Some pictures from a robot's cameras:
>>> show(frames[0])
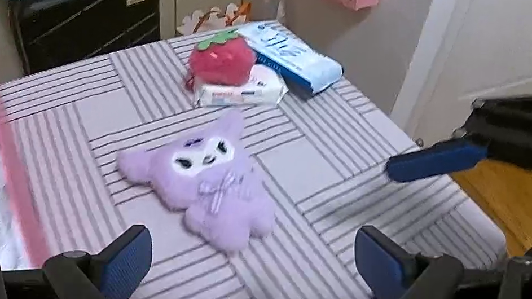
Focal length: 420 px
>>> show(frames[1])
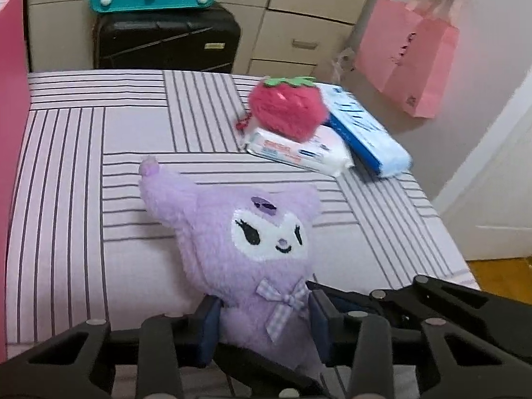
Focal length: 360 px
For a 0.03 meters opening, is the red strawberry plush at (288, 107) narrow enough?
No.
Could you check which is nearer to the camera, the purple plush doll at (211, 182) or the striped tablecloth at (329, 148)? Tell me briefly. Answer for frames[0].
The closer one is the purple plush doll.
